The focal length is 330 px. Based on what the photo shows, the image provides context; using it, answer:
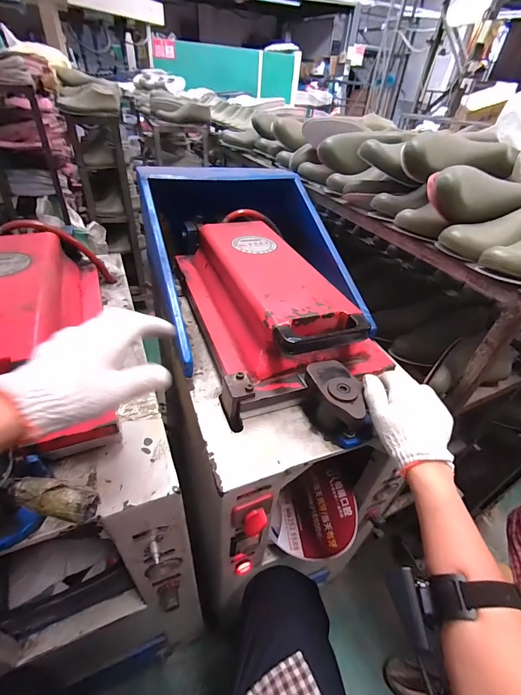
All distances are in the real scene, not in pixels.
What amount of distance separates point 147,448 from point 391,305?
81.7 centimetres

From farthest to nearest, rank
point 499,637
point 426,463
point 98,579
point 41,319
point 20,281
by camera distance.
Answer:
point 98,579 → point 20,281 → point 41,319 → point 426,463 → point 499,637

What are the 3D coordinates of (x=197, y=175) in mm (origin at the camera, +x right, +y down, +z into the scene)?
(-152, -419, 801)

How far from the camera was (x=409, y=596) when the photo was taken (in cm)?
34.7

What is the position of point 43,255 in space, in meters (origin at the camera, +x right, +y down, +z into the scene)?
(-0.394, -0.166, 0.599)

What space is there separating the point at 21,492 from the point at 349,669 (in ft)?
3.741

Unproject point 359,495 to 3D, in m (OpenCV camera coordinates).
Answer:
(0.204, 0.306, 0.684)

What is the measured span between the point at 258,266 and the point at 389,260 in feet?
1.635

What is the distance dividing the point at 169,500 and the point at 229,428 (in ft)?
0.411

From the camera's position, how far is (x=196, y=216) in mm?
833

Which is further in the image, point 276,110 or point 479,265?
point 276,110

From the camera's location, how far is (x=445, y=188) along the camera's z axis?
521mm

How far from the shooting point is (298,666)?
1.633 ft

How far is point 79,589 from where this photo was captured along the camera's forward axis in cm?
59.9

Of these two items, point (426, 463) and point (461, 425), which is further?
point (461, 425)

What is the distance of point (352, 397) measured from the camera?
1.528 feet

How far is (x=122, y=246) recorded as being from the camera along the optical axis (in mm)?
1884

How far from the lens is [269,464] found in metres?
0.454

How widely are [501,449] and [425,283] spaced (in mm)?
478

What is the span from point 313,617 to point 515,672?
0.396m

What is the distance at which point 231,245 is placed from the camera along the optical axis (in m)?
0.681

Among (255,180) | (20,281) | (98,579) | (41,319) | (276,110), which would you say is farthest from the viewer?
(276,110)
